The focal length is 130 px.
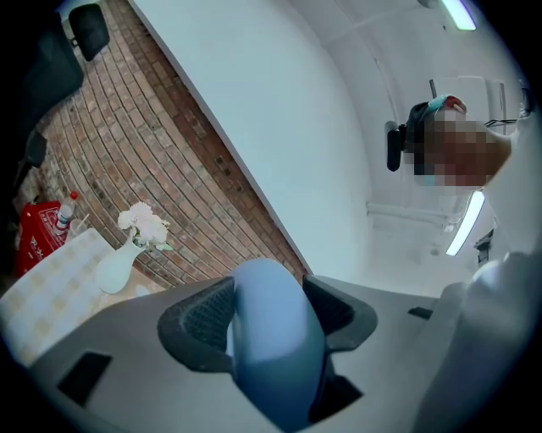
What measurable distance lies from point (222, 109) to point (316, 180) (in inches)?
32.10

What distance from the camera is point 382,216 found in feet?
6.081

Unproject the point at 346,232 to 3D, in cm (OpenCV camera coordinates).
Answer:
(100.5, 22.7, 154.3)

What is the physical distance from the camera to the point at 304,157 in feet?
2.862

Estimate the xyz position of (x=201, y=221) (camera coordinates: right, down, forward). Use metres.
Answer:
(-0.406, 0.031, 0.701)

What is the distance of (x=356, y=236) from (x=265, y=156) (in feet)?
6.351

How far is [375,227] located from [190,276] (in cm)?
337.2

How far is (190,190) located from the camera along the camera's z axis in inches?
25.27

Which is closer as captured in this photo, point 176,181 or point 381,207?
point 176,181

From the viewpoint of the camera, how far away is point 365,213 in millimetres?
1936

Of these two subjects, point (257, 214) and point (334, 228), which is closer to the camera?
point (257, 214)

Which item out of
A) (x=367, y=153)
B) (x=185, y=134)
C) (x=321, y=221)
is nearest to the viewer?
(x=185, y=134)

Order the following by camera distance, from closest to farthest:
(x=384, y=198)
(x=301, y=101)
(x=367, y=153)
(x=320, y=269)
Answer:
(x=301, y=101) → (x=320, y=269) → (x=367, y=153) → (x=384, y=198)

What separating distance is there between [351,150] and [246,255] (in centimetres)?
167.1

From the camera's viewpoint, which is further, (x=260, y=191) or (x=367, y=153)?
(x=367, y=153)

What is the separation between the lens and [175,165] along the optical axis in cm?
57.3

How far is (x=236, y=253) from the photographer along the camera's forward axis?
86.9 cm

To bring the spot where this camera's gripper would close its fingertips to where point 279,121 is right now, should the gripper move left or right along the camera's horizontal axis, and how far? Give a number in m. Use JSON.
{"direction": "right", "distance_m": 0.049}

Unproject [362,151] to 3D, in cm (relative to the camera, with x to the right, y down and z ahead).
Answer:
(135.8, -96.0, 155.4)

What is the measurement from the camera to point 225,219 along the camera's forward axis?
0.786 meters

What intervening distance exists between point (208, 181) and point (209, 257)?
477mm

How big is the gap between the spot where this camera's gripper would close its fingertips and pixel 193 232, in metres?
0.736

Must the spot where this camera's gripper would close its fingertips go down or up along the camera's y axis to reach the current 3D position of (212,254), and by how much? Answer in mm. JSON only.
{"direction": "down", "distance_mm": 194}

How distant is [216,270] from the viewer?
0.797m

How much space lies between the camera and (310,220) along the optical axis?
102.4cm

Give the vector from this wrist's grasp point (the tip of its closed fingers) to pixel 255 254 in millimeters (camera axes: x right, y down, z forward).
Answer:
(-129, 244, 855)

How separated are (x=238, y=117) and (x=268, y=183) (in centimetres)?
40.0
